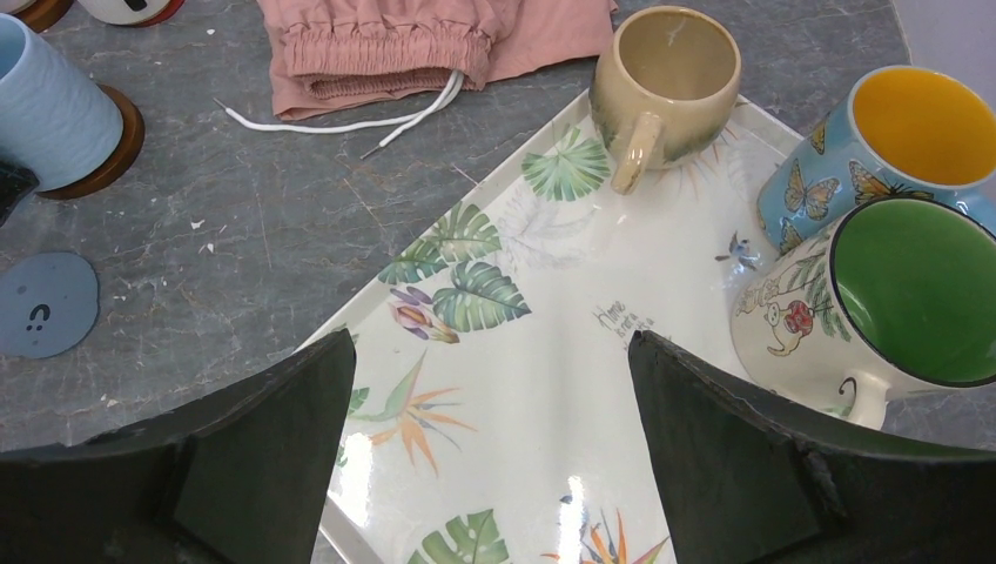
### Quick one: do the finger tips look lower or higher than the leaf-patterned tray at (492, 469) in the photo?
The finger tips are higher in the photo.

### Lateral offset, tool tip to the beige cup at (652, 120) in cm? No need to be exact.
Around 10 cm right.

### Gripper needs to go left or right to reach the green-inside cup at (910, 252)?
Confirmed: right.

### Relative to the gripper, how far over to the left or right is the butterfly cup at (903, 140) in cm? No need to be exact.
Roughly 26 cm right for the butterfly cup at (903, 140).

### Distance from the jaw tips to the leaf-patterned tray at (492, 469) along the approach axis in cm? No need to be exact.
Estimated 3 cm.

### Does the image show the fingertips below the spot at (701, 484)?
No.

